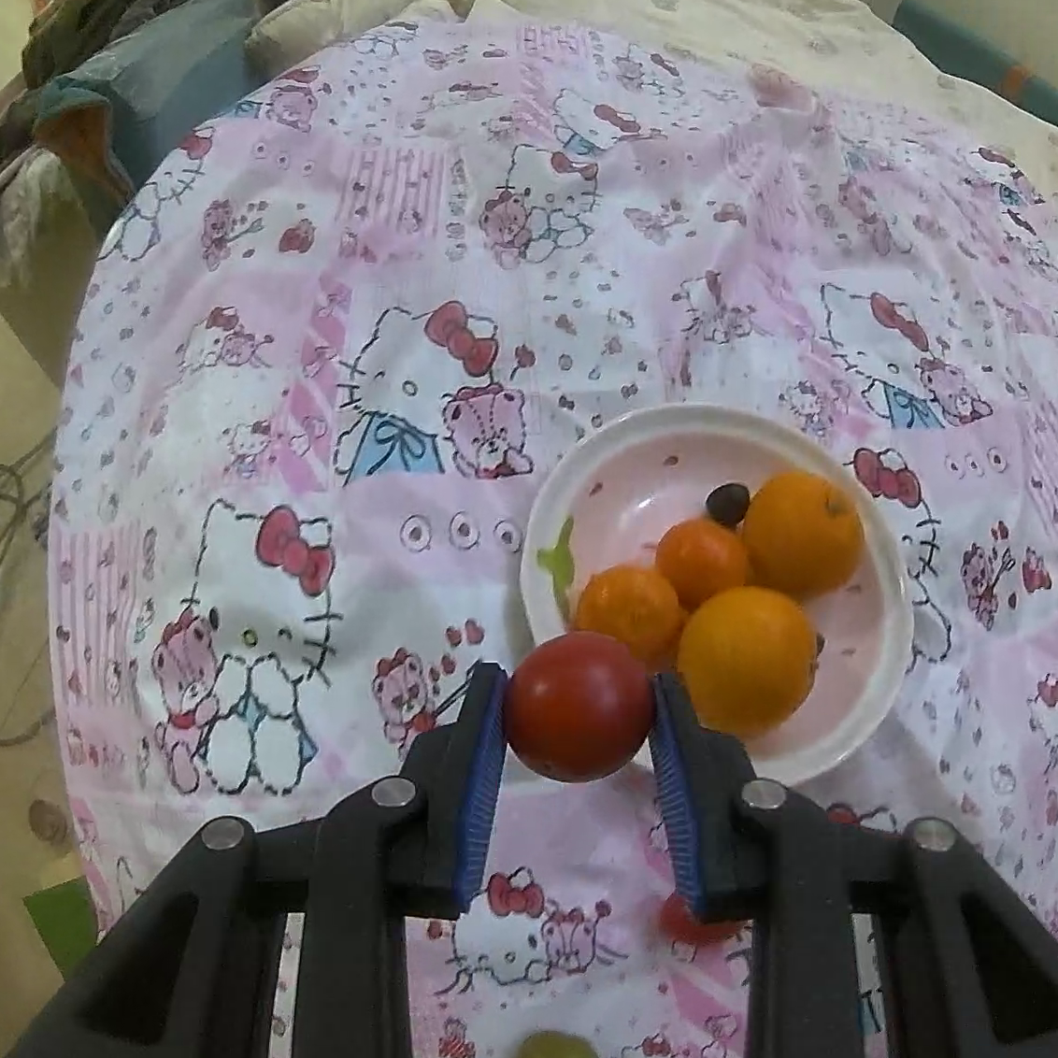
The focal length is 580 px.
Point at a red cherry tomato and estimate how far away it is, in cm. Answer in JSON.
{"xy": [579, 705], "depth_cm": 10.6}
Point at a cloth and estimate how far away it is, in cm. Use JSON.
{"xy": [455, 245], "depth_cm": 36.9}
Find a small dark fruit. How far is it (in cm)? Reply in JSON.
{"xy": [724, 502], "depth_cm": 28.7}
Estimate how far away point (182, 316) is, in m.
0.290
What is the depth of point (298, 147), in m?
0.336
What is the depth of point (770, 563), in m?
0.260
